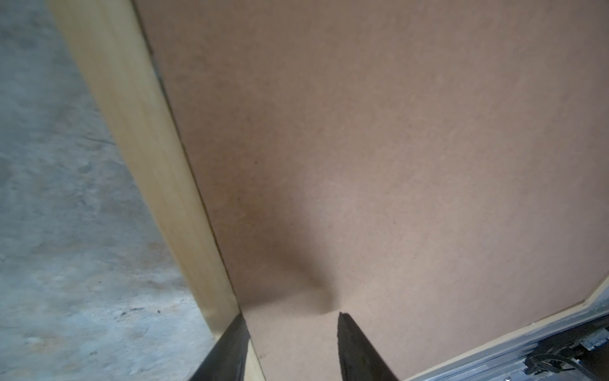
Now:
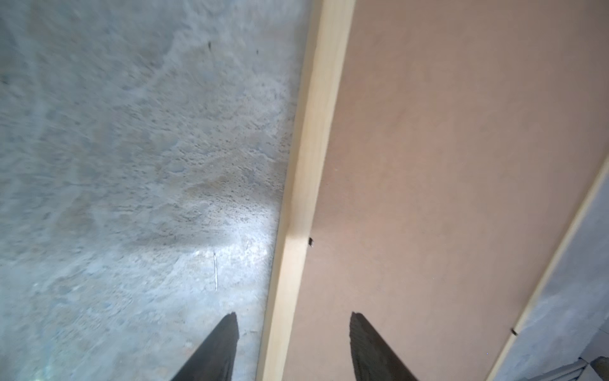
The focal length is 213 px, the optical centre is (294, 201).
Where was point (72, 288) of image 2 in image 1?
out of view
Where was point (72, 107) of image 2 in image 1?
out of view
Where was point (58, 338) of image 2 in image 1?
out of view
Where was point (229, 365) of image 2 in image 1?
on the gripper
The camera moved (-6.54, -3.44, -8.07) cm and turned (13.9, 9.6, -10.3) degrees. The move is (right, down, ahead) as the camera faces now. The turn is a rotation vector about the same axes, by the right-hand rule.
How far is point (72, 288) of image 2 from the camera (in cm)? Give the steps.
In image 1: out of view, so can't triangulate
Estimated depth ≈ 10.5 cm
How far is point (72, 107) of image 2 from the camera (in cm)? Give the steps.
In image 1: out of view, so can't triangulate
Estimated depth ≈ 8.5 cm
